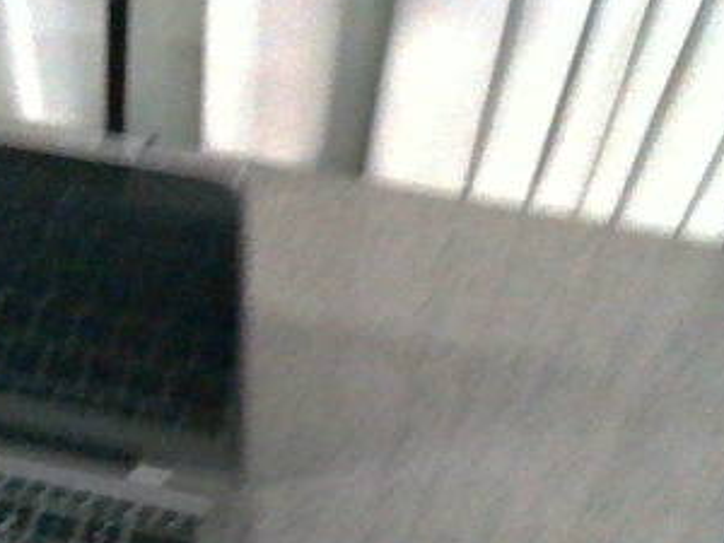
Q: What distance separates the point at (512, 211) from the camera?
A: Depth: 0.578 metres.
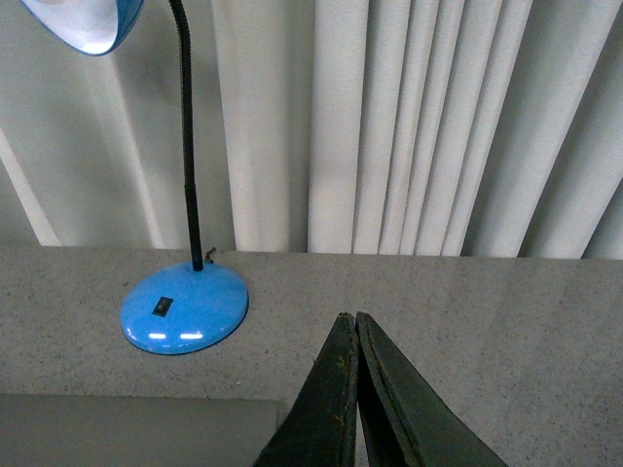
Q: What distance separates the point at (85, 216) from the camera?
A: Depth: 0.543 metres.
